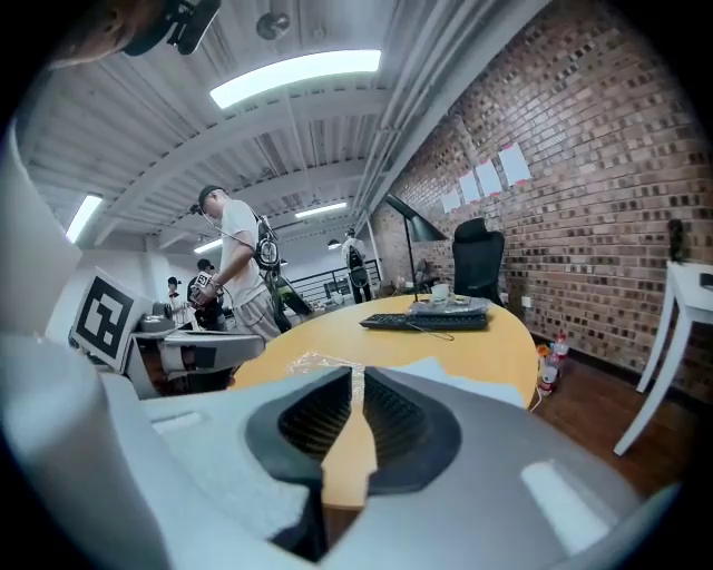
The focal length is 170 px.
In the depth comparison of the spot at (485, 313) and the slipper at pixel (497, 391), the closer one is the slipper at pixel (497, 391).
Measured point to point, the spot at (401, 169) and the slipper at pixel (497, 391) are 3.2 m apart.
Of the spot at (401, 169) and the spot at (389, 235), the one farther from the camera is the spot at (389, 235).
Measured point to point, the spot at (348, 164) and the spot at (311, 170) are 0.7 m apart.
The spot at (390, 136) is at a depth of 1.8 m.
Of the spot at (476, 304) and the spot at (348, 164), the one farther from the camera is the spot at (348, 164).
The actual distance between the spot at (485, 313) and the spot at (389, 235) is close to 3.8 m.
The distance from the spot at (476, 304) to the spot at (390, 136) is 2.5 m.
